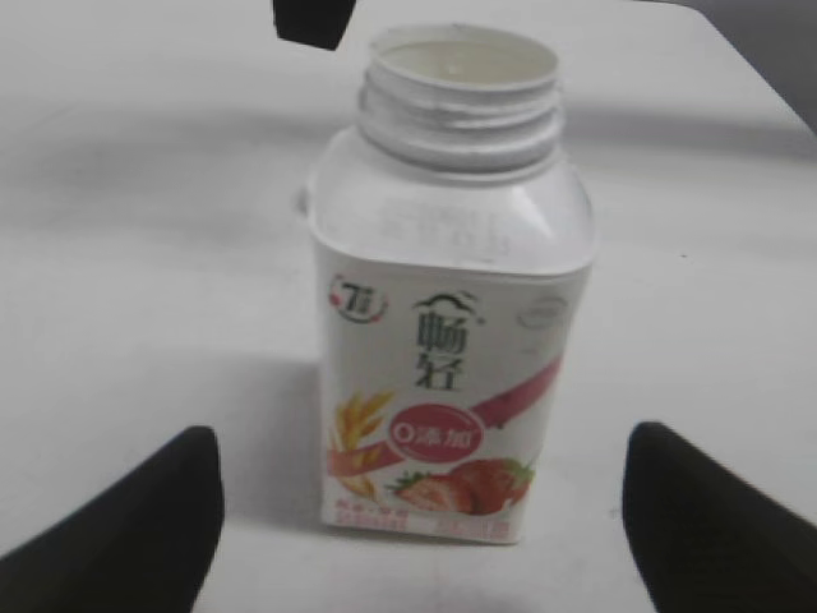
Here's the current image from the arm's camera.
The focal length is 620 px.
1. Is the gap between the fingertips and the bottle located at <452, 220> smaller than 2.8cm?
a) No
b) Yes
a
